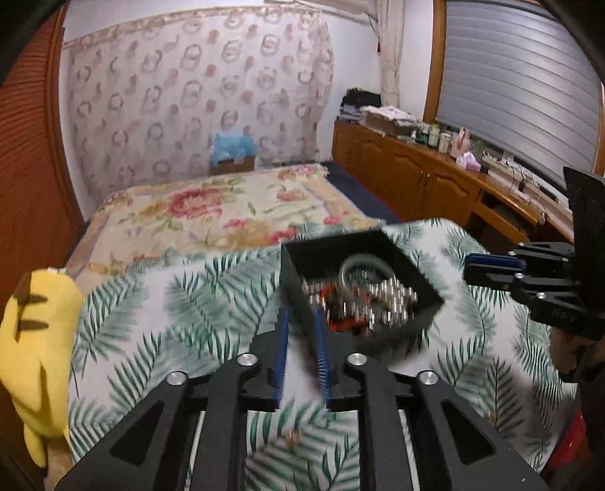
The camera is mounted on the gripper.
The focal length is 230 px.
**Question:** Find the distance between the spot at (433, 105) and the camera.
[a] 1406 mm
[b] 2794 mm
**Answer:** a

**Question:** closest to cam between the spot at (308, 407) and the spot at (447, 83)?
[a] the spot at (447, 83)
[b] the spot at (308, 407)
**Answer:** b

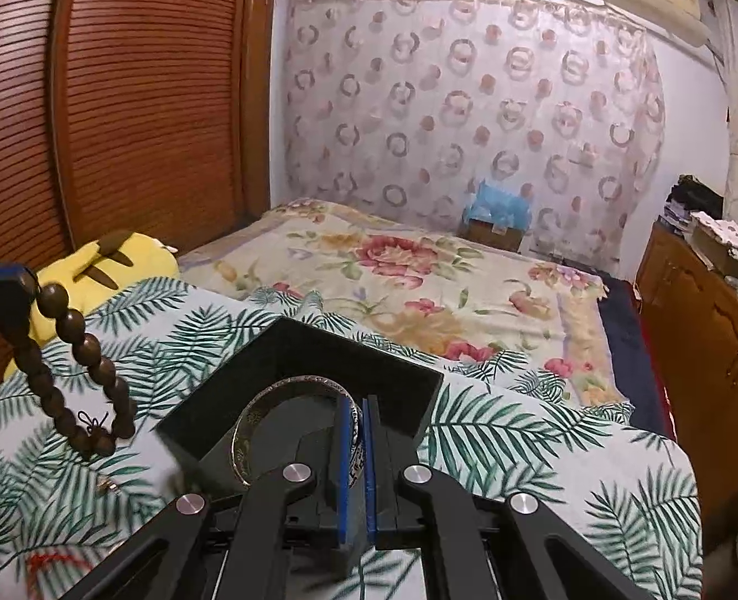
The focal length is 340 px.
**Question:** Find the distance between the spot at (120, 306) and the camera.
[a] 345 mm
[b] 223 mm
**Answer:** a

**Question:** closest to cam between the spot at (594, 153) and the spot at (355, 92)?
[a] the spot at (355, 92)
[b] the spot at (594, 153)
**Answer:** b

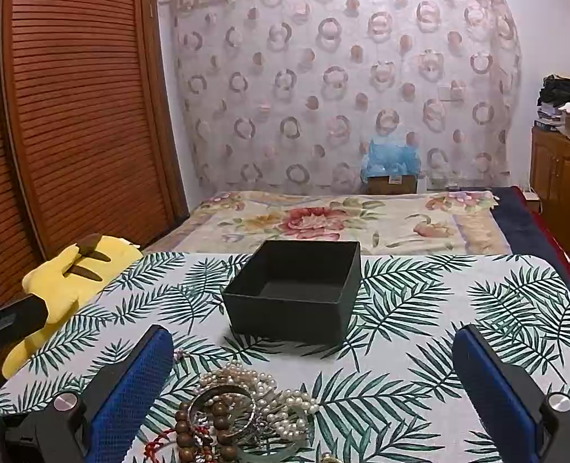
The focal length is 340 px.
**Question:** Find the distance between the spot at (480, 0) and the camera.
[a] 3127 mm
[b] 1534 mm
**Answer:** b

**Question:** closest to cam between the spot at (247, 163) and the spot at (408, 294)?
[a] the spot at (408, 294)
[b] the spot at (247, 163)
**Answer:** a

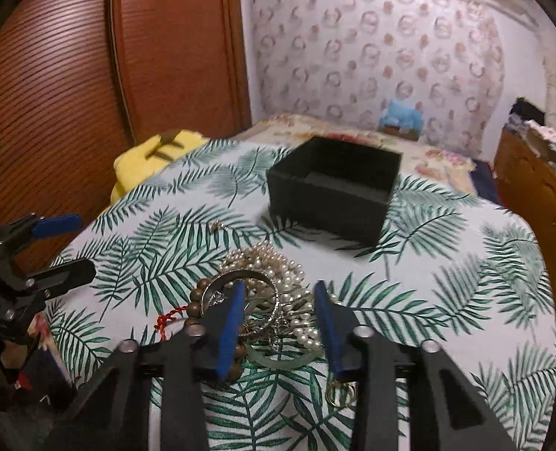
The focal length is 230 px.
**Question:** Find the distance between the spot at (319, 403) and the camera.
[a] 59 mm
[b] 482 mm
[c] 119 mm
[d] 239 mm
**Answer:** c

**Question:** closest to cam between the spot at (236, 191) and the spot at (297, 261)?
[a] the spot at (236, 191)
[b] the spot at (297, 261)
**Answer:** b

